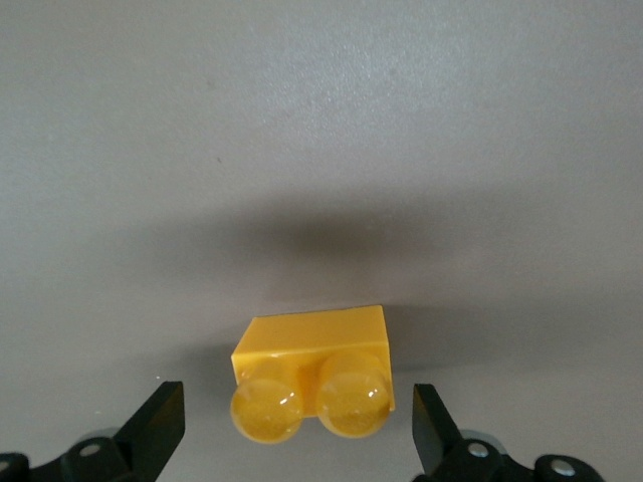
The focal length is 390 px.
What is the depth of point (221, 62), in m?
0.161
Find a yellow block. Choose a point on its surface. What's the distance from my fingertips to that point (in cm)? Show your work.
Where the fingertips would meet: pixel (300, 392), depth: about 16.4 cm
Yellow block: pixel (317, 364), depth: about 15.4 cm
Forward = object depth - fingertip depth = 15.4 - 16.4 = -1.0 cm
Right of the fingertips: about 0.8 cm
Down from the fingertips: about -1.5 cm
Distance = sqrt(forward^2 + right^2 + down^2) = sqrt((-1.0)^2 + 0.8^2 + (-1.5)^2) = 2.0 cm
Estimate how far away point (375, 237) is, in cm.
17.5
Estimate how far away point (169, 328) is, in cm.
19.1
